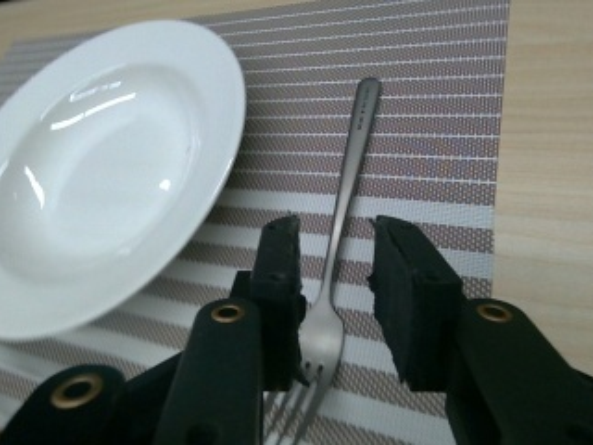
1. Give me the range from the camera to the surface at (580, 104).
18.4 cm
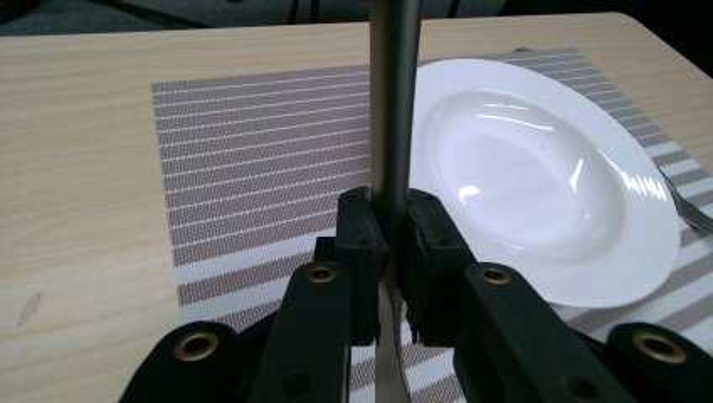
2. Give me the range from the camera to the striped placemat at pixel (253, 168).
24.2 cm
